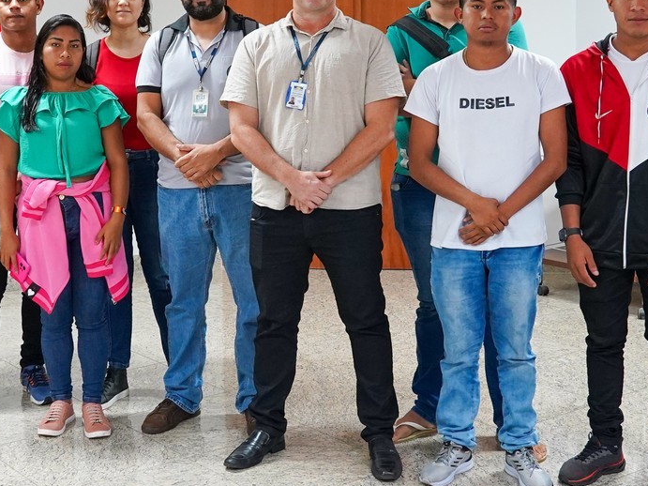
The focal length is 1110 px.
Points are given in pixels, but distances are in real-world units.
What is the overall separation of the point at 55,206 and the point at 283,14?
3.22 meters

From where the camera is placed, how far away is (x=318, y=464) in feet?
12.0

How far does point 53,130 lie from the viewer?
3.70m

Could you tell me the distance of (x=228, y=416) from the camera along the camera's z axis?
4.12 metres

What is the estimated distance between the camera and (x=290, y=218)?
341 centimetres

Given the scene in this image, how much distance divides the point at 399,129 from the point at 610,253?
0.79m

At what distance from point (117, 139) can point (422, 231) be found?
3.59 ft

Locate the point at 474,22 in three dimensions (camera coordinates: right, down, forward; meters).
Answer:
(0.43, -0.64, 3.21)

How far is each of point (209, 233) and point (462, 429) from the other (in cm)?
105

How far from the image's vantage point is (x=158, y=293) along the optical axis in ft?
13.9

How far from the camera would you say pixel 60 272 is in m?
3.75

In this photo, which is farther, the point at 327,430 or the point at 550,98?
the point at 327,430

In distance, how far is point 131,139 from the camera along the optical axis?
402cm

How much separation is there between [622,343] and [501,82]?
2.79 ft

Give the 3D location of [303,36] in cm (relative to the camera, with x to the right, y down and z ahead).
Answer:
(-7, -64, 340)

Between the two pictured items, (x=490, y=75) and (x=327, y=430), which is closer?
(x=490, y=75)

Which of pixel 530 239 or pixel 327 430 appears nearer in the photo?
pixel 530 239

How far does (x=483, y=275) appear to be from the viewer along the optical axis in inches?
133

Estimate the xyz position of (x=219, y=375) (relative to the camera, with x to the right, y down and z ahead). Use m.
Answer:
(-0.43, 0.54, 4.62)

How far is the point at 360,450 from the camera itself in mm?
3788

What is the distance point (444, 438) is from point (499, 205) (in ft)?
2.58
